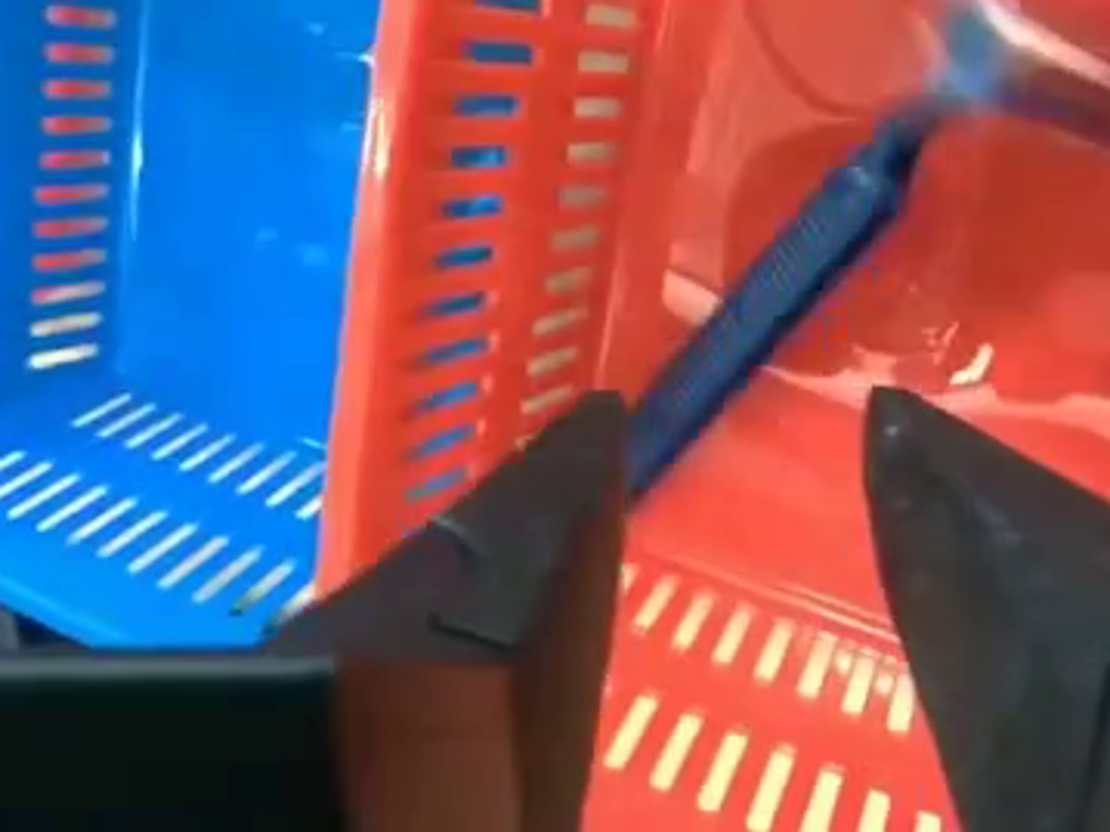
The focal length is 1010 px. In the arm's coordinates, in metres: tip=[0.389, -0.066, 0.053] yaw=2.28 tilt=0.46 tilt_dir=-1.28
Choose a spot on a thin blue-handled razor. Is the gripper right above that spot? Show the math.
Thin blue-handled razor: pixel (879, 190)
Going straight down, the gripper lands at: (881, 336)
Gap right in the picture ~ -0.001 m
Gap up in the picture ~ 0.023 m
Picture right, in the arm's axes = (cos(yaw), sin(yaw)) = (cos(2.28), sin(2.28)) = (-0.651, 0.759)
Picture up, in the arm's axes = (-sin(yaw), cos(yaw)) = (-0.759, -0.651)
Move = gap right * picture right + gap up * picture up = -0.001 * (-0.651, 0.759) + 0.023 * (-0.759, -0.651) = (-0.017, -0.016) m
New position = tip + move = (0.389, -0.066) + (-0.017, -0.016) = (0.372, -0.082) m
Length of the move = sqrt((-0.017)**2 + (-0.016)**2) = 0.023 m
Lined up (within 0.02 m)? 0.023 >= 0.02, so no
